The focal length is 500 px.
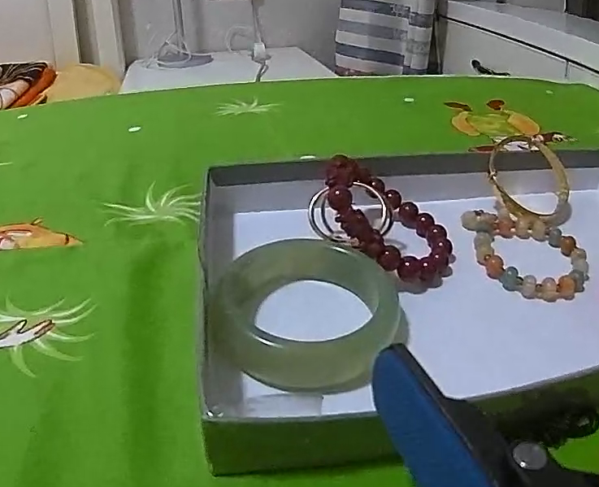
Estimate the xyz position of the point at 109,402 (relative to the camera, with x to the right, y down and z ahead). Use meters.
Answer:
(-0.069, 0.061, 0.174)

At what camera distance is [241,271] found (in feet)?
0.713

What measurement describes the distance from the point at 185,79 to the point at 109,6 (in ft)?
1.207

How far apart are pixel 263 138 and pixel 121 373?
25.1cm

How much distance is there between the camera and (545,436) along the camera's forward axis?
0.166m

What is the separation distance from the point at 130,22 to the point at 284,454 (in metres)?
1.418

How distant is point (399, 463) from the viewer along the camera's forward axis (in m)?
0.161

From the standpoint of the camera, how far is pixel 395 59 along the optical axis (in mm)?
1139

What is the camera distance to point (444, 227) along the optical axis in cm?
26.6

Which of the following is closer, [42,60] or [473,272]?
[473,272]

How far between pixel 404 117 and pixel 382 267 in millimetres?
260

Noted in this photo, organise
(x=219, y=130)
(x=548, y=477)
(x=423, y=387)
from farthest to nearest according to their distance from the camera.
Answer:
1. (x=219, y=130)
2. (x=423, y=387)
3. (x=548, y=477)

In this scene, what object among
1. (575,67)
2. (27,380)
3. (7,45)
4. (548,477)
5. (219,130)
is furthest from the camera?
(7,45)

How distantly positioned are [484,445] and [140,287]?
18.8cm

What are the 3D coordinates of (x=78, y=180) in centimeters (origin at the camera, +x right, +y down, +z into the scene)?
(-15.3, -4.4, 32.5)

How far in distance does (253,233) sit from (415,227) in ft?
0.294

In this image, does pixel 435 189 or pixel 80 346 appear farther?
pixel 435 189

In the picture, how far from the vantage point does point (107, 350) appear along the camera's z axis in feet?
0.643

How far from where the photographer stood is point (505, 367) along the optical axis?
197 mm

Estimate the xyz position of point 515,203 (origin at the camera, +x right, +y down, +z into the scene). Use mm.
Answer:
(130, -21, 279)

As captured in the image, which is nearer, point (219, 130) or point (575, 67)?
point (219, 130)

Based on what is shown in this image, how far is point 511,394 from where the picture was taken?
0.151 metres

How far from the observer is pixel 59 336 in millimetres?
199
